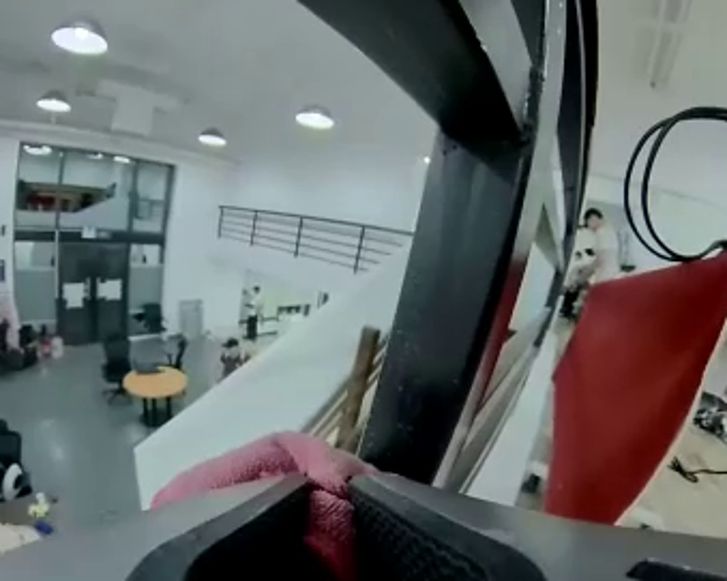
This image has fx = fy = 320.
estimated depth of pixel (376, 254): 577 centimetres
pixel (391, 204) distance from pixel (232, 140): 450 centimetres
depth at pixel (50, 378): 447 centimetres
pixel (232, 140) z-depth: 723 centimetres
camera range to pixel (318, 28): 384 centimetres
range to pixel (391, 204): 570 centimetres
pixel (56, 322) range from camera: 545 centimetres
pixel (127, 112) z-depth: 437 centimetres
